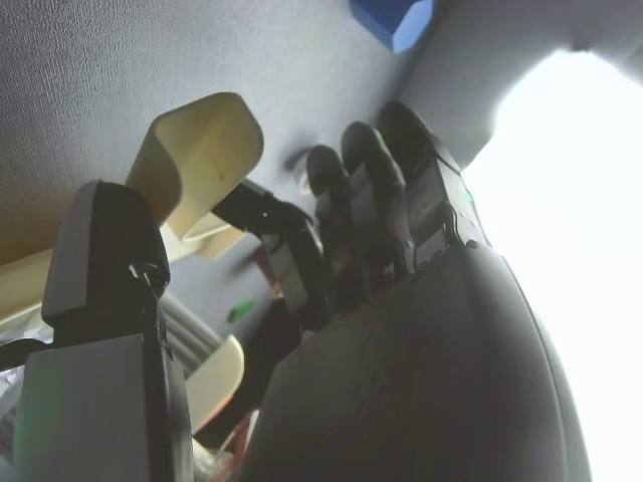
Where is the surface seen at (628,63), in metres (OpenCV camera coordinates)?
(0.174, -0.118, 0.197)

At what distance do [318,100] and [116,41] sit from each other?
144 mm

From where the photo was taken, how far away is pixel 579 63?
217 millimetres

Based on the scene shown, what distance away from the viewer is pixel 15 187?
126mm

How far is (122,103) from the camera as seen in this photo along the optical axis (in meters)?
0.13

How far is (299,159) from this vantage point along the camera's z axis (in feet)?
0.94

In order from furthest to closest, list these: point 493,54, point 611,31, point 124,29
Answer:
1. point 493,54
2. point 611,31
3. point 124,29

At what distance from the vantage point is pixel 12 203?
13.0 cm

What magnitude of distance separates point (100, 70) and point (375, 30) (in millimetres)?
139

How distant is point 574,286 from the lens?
1.009 ft

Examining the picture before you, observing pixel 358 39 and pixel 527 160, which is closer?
pixel 358 39

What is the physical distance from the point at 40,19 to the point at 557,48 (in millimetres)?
278

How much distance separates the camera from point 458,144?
31.5 centimetres

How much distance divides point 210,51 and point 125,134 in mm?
53

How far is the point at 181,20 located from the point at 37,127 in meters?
0.07

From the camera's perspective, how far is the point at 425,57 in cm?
29.8

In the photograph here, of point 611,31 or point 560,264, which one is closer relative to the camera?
point 611,31

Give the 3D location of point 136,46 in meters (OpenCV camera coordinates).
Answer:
(-0.077, -0.078, 0.121)

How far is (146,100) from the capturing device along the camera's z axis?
14.1cm

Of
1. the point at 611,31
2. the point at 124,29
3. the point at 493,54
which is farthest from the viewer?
the point at 493,54

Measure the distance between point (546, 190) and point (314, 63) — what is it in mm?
213

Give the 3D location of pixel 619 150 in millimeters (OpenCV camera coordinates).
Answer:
(190, -74, 225)

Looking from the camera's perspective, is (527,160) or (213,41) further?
(527,160)
